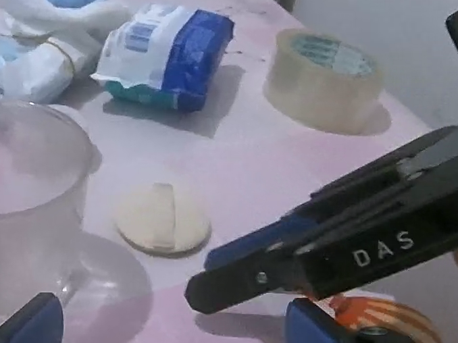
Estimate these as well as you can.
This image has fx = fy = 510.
Pick the larger one by real-world size: the round beige powder puff at column 163, row 219 or the tape roll at column 322, row 80.
tape roll
Up or down: where is the blue tissue pack at column 167, row 56 in the image relative to the round beige powder puff at column 163, row 219?
up
To end up at the blue-white plush at column 52, row 2, should the tape roll at column 322, row 80 be nudged left or right?
left
Locate the round beige powder puff at column 163, row 219 first; is the blue-white plush at column 52, row 2 on its left or right side in the image?
left
